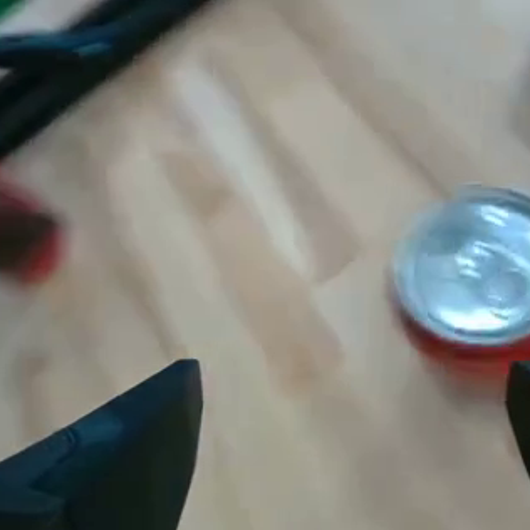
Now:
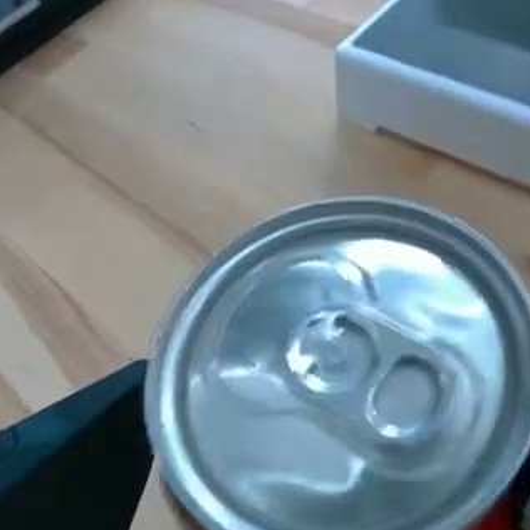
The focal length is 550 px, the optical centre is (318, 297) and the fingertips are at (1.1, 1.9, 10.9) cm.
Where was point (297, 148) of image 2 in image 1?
[496, 81]
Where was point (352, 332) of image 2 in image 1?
[489, 254]
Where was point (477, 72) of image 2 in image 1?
out of view
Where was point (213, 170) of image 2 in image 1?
[425, 87]
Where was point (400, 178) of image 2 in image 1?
out of view
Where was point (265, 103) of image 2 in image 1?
[479, 33]
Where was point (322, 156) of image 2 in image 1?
[513, 91]
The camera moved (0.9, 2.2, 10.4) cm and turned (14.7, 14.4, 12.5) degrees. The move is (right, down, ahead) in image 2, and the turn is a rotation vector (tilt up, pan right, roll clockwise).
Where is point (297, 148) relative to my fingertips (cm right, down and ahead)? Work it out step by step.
Same point in image 1: (496, 81)
Lens distortion: small
Without the rotation = (496, 81) rotated by (-14.7, -14.4, -12.5) degrees = (315, 221)
Shift in y = 221 - 148 = 73 px
Pixels from centre = 221 - 297 = -76 px
Depth = (focal length * move down - pixels from centre * move ahead) / shift = (550 * 2.2 - (-76) * 10.4) / 73 = (1210 - (-790.4)) / 73 = 2000.4 / 73 = 27.4 cm
Right of the camera = (x - centre x) * depth / focal length = (297 - 318) * 27.4 / 550 = -1.0 cm
Down from the camera = (y - centre y) * depth / focal length = (148 - 297) * 27.4 / 550 = -7.4 cm
Offset = (right, down, depth) - fingertips = (-1.0, -7.4, 27.4) - (1.1, 1.9, 10.9) = (-2.1, -9.3, 16.5) cm
Between the fingers? no
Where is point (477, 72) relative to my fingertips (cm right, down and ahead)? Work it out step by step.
Same point in image 1: out of view, so can't triangulate
Estimated depth ~ 22.5 cm
Right of the camera = (x - centre x) * depth / focal length = (477 - 318) * 22.5 / 550 = 6.5 cm
Down from the camera = (y - centre y) * depth / focal length = (72 - 297) * 22.5 / 550 = -9.2 cm
Offset = (right, down, depth) - fingertips = (6.5, -9.2, 22.5) - (1.1, 1.9, 10.9) = (5.4, -11.1, 11.6) cm
Between the fingers? no
